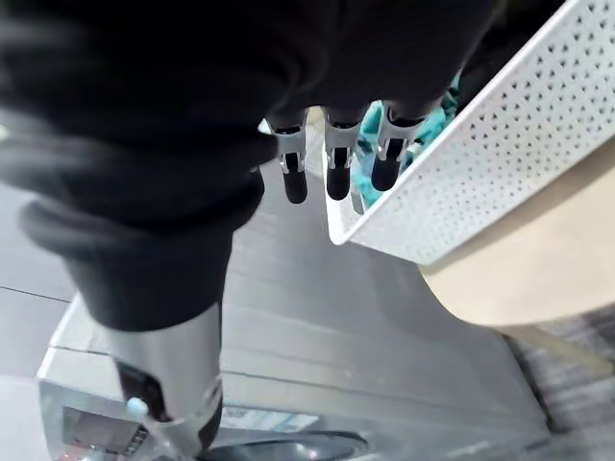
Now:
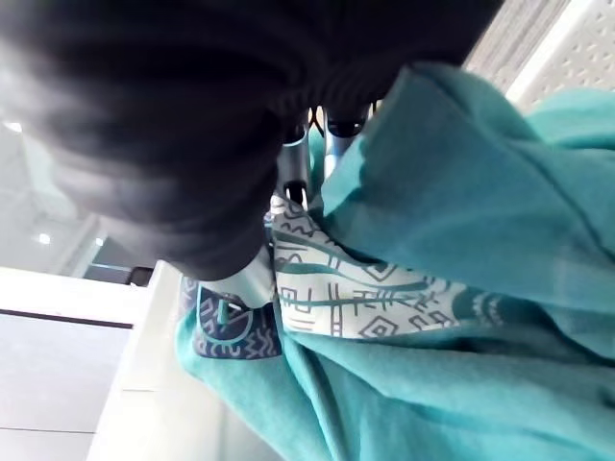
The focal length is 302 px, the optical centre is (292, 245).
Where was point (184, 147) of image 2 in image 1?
on the gripper
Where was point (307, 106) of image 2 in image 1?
on the gripper
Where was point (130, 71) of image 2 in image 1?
on the gripper
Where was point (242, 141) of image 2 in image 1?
on the gripper
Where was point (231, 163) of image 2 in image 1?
on the gripper
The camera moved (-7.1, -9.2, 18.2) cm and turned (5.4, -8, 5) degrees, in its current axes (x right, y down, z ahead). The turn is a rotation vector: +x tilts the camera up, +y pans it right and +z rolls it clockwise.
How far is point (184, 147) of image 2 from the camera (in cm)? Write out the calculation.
Match in image 1: it moves with the camera, so can't triangulate
Depth by eye ≈ 5.5 cm
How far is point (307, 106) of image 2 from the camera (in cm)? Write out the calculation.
Match in image 1: it moves with the camera, so can't triangulate
Depth by eye ≈ 7.3 cm
